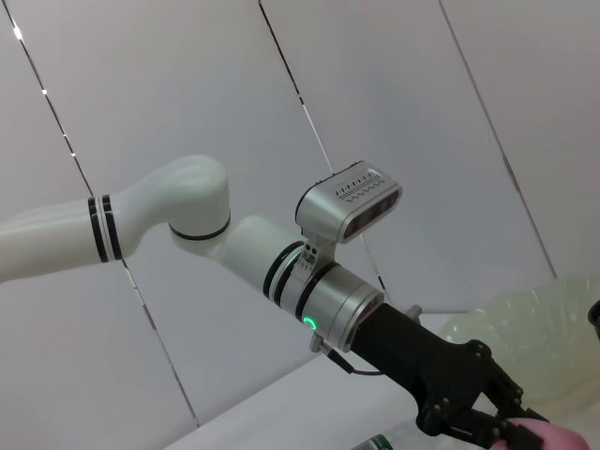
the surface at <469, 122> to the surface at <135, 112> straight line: 53.2cm
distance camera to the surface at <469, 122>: 72.1cm
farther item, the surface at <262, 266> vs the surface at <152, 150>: the surface at <152, 150>
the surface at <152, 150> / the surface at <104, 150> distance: 7.3cm
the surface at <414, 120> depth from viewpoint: 80.7cm
